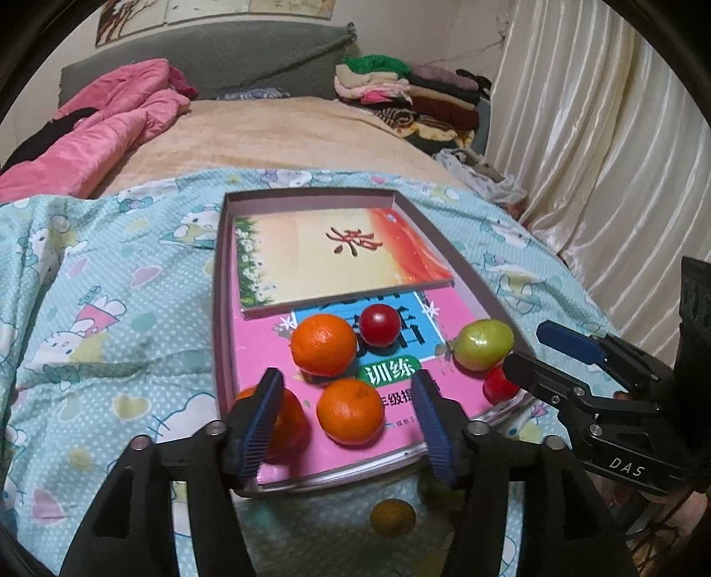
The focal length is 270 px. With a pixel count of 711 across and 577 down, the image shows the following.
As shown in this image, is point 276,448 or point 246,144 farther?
point 246,144

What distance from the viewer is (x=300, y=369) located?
16.5 centimetres

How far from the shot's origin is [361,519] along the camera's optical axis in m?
0.12

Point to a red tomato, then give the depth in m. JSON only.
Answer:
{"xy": [380, 324], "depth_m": 0.189}

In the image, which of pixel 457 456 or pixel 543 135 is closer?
pixel 457 456

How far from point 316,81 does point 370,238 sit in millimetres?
1806

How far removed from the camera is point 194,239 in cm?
25.3

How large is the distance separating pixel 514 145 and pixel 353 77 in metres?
1.08

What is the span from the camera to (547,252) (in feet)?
1.27

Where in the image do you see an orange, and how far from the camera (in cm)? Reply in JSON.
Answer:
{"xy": [351, 411], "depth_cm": 13.9}

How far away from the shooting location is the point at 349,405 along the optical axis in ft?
0.46

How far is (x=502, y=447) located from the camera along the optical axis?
61 millimetres

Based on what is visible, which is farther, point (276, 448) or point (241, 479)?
point (276, 448)

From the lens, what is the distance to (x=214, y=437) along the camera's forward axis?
69mm

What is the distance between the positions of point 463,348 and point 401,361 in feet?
0.15

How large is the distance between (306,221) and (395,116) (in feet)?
4.45

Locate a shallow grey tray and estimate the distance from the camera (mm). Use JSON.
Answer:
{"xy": [221, 311], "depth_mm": 183}

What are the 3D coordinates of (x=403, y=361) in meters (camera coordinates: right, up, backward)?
(0.040, -0.043, -0.199)

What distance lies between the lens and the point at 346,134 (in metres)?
0.68

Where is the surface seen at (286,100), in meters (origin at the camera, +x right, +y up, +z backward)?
(-0.347, 1.127, -1.182)
